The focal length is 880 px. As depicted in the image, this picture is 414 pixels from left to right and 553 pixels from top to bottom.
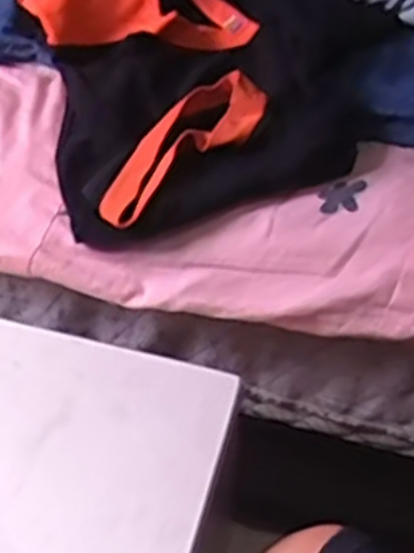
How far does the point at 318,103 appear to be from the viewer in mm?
661

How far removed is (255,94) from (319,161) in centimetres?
6.8

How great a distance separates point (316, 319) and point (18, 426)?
0.232 metres

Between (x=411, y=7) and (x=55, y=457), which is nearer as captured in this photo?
(x=55, y=457)

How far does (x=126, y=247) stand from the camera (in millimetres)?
630

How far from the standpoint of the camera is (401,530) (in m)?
0.859

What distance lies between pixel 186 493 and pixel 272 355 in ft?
0.475

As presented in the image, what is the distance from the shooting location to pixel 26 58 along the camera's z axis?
0.731 m

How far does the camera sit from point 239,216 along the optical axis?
2.066 feet

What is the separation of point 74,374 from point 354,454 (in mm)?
275

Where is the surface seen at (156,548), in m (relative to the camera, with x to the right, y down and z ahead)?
(-0.034, 0.184, 0.579)

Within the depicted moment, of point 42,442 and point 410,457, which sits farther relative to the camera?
point 410,457

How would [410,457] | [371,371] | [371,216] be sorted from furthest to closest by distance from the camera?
[410,457]
[371,371]
[371,216]

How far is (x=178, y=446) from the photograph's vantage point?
2.061 ft

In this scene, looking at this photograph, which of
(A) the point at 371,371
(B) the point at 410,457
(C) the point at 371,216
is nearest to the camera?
(C) the point at 371,216

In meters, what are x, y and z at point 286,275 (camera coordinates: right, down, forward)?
(0.055, 0.000, 0.619)

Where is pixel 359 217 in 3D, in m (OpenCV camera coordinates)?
(0.106, -0.040, 0.620)

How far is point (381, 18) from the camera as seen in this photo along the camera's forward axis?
2.446ft

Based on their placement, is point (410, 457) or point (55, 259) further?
point (410, 457)

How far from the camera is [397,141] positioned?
652mm

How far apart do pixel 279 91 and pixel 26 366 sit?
280 millimetres

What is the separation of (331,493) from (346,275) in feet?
1.052

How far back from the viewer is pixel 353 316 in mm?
611
